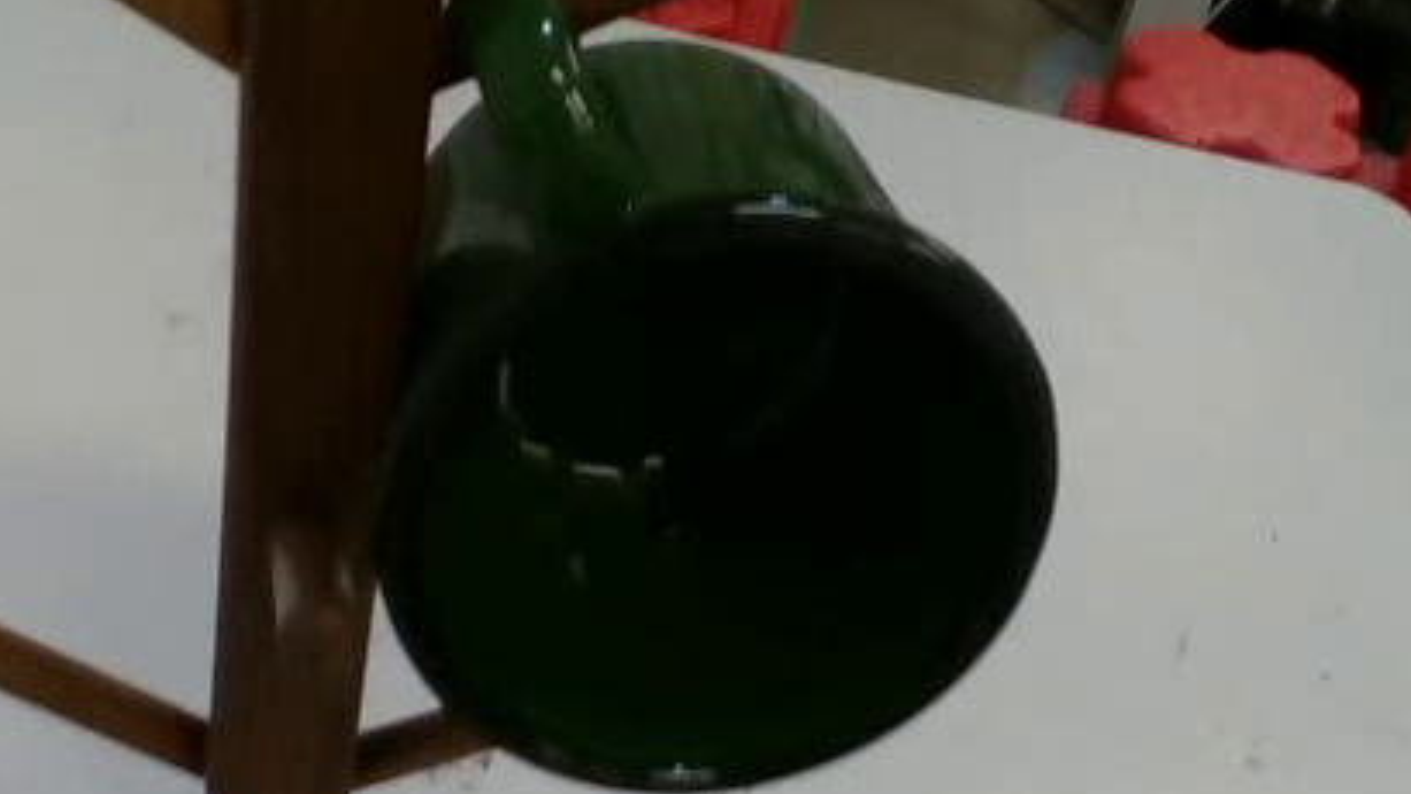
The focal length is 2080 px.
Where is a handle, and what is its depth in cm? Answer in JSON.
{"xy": [581, 170], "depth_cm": 25.7}
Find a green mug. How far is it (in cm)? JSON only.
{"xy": [719, 509], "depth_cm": 34.5}
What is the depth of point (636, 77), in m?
0.287
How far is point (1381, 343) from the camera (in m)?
0.778
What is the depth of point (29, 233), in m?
0.692
